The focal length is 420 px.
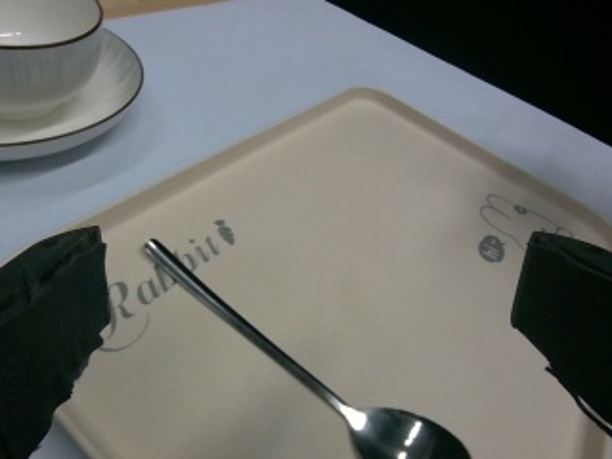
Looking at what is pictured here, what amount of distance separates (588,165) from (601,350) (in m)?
0.473

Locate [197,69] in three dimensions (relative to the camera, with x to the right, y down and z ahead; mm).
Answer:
(-100, -147, 374)

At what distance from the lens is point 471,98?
0.504 m

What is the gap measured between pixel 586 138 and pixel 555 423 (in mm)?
413

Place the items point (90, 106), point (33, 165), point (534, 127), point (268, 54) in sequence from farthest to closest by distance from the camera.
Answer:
point (534, 127), point (268, 54), point (90, 106), point (33, 165)

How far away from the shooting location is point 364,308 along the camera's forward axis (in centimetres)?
23.6

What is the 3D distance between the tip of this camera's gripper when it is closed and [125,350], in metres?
0.112

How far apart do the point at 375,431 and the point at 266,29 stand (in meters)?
0.447

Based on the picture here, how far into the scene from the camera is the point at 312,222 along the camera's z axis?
10.74 inches

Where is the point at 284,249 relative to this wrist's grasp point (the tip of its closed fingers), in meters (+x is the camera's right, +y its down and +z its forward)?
(-0.014, 0.004, 0.135)

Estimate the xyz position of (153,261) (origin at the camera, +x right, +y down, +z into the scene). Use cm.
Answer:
(-8.1, 1.7, 21.5)

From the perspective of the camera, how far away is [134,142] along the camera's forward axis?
280 mm

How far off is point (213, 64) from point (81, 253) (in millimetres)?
359

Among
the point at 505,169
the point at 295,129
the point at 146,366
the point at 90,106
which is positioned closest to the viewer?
the point at 146,366

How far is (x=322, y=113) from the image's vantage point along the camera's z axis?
14.56 inches

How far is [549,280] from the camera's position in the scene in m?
0.081

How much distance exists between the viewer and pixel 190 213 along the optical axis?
0.246m

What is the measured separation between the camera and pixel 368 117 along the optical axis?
0.397m

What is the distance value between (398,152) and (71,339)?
33.3cm

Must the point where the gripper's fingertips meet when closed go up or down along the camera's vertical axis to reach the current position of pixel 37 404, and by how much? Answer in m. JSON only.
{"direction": "down", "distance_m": 0.020}

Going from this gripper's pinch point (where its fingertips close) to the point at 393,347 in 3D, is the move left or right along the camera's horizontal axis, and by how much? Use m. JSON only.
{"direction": "right", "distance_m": 0.046}

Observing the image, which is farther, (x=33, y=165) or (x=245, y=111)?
(x=245, y=111)

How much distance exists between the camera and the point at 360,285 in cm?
24.7

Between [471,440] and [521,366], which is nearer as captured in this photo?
[471,440]

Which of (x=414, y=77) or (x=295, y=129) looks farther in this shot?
(x=414, y=77)

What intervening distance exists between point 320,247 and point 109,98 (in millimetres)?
182

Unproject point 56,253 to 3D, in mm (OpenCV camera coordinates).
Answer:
(-45, 4, 70)
